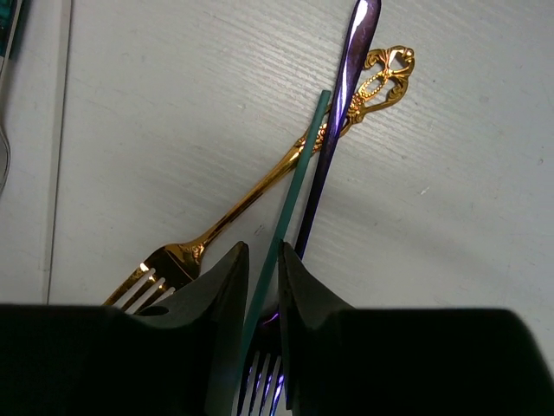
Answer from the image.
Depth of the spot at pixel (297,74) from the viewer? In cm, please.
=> Estimated at 15.5 centimetres.
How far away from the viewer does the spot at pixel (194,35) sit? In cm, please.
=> Roughly 15.3 centimetres from the viewpoint.
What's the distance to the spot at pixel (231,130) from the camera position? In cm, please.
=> Close to 16.1 centimetres.
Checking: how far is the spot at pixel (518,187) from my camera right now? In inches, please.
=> The depth is 6.4 inches.
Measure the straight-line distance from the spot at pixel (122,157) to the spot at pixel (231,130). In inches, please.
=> About 2.2 inches.
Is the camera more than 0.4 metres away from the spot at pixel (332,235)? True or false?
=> False.
